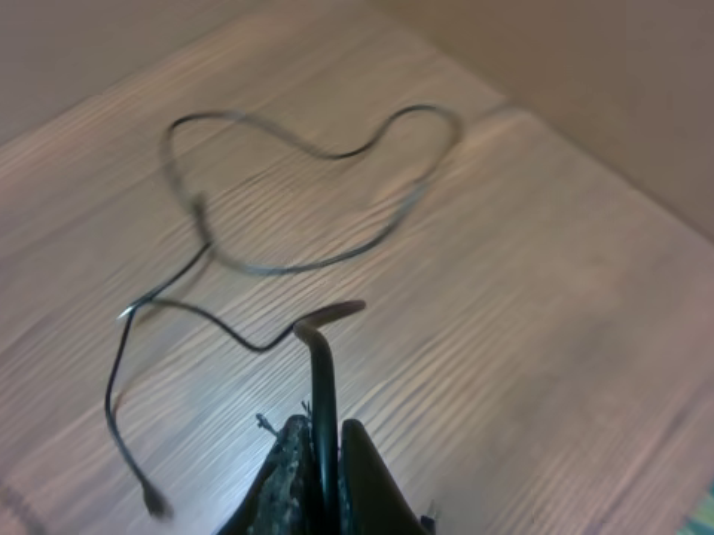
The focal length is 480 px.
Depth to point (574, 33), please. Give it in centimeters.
52.5 centimeters
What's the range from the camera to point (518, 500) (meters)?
0.432 meters
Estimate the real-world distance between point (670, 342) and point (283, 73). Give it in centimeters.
56.7 centimeters
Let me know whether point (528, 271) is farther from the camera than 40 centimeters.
yes
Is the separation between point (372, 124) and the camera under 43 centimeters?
no
